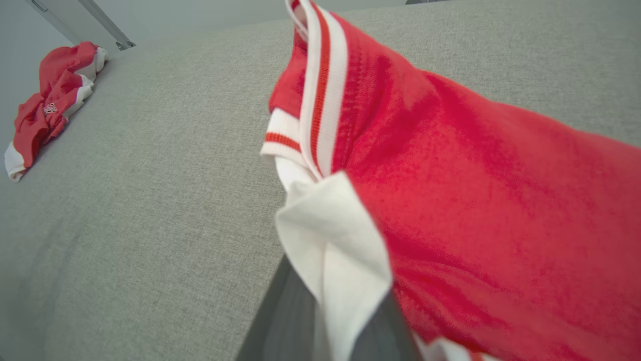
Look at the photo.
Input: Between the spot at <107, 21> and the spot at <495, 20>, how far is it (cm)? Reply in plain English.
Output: Taking depth into account, the spot at <495, 20> and the spot at <107, 21> are 115.2 cm apart.
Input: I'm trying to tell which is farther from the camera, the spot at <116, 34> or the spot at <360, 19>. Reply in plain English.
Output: Between the spot at <116, 34> and the spot at <360, 19>, the greater distance from the camera belongs to the spot at <116, 34>.
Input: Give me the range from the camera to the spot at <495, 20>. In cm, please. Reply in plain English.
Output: The spot at <495, 20> lies at roughly 22.0 cm from the camera.
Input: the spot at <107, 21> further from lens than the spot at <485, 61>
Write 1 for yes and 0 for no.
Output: 1
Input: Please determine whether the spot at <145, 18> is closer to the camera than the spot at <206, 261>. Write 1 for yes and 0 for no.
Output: 0
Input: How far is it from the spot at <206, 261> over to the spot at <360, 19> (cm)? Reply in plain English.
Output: distance from the spot at <206, 261> to the spot at <360, 19> is roughly 29.5 cm
